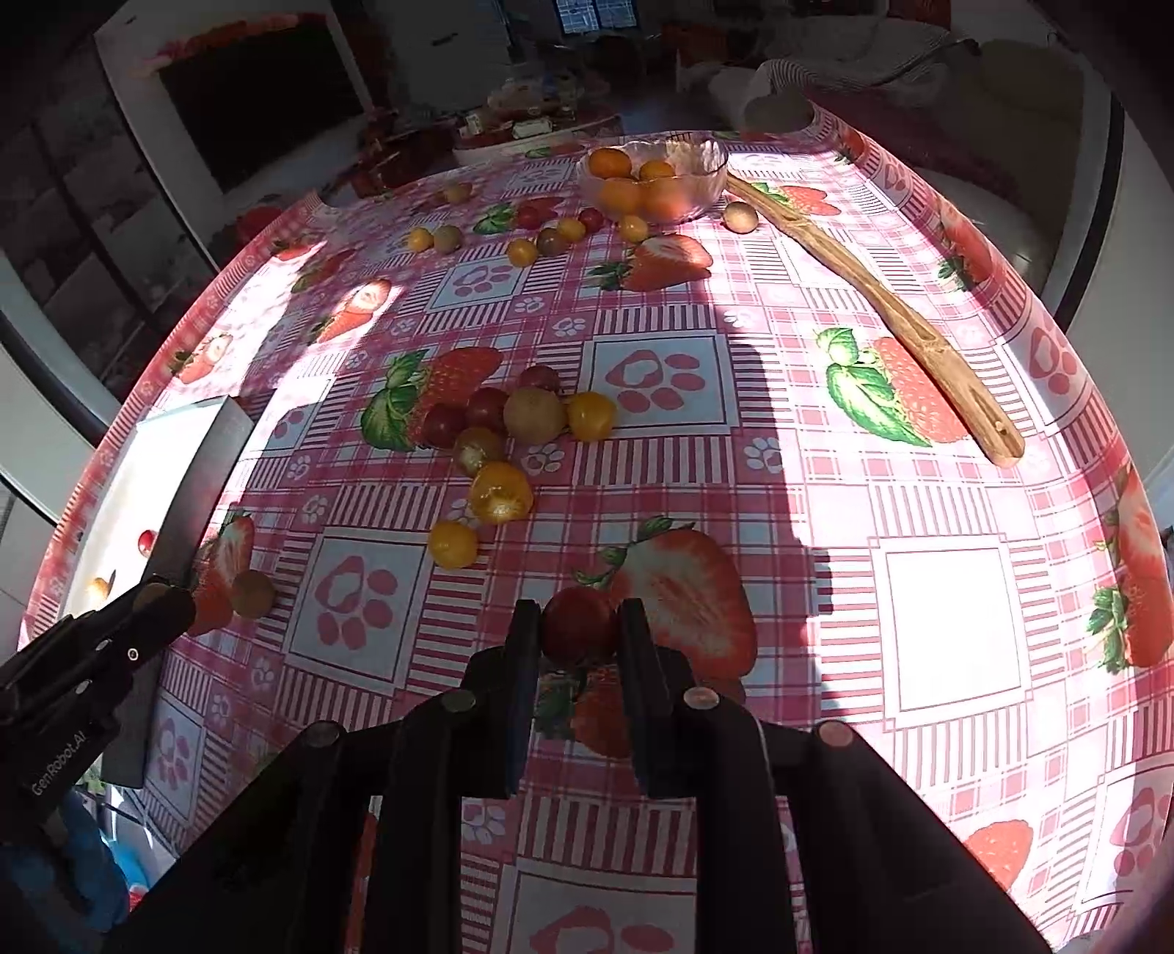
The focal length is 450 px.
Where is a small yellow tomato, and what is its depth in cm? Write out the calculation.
Pixel: (450, 541)
Edges: (452, 521), (452, 568)
Span in pixels = 568 − 521 = 47 px
True span ≈ 1.8 cm
Distance = focal length × true span / span in pixels = 450 × 1.8 / 47 = 17.2 cm
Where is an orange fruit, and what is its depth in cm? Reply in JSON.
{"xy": [609, 160], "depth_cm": 28.9}
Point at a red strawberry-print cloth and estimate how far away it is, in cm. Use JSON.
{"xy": [923, 588], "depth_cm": 13.2}
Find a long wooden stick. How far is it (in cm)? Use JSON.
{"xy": [947, 369], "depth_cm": 16.7}
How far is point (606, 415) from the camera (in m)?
0.187
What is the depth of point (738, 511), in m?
0.166
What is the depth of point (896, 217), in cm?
24.6
